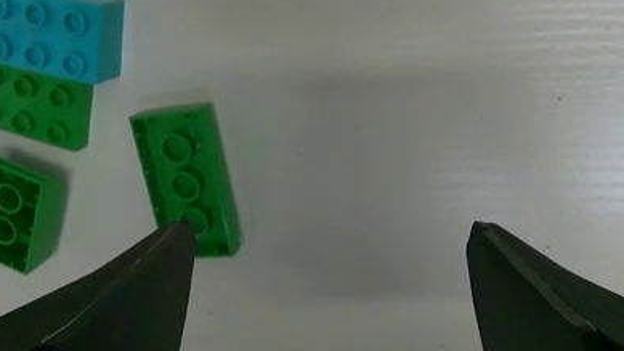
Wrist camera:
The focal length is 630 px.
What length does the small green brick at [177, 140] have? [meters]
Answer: 0.064 meters
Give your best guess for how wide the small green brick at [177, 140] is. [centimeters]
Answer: 3.4 centimeters
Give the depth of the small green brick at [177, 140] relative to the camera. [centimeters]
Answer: 25.3 centimeters
